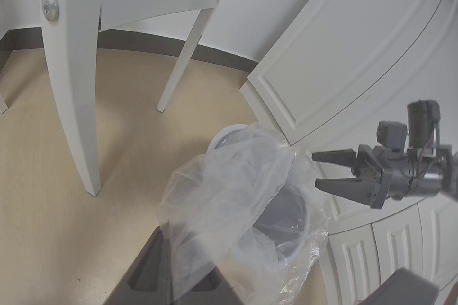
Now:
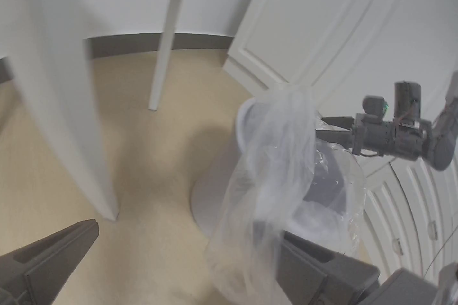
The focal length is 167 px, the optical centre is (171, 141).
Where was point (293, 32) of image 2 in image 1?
[312, 74]
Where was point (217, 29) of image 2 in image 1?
[244, 52]
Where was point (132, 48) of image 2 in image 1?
[159, 49]
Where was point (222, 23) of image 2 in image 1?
[251, 48]
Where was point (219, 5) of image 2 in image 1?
[252, 30]
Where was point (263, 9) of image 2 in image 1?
[290, 44]
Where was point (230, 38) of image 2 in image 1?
[255, 63]
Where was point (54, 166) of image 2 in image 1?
[58, 135]
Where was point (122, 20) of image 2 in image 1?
[157, 22]
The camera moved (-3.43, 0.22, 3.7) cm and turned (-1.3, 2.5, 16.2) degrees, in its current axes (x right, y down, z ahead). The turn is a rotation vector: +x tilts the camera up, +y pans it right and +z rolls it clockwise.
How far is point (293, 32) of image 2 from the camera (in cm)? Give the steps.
Match in image 1: (312, 74)
Lens distortion: too large to triangulate
Depth by eye ≈ 46.2 cm
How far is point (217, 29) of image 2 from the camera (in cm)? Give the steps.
Match in image 1: (244, 52)
Lens distortion: too large to triangulate
Depth by eye ≈ 83.8 cm
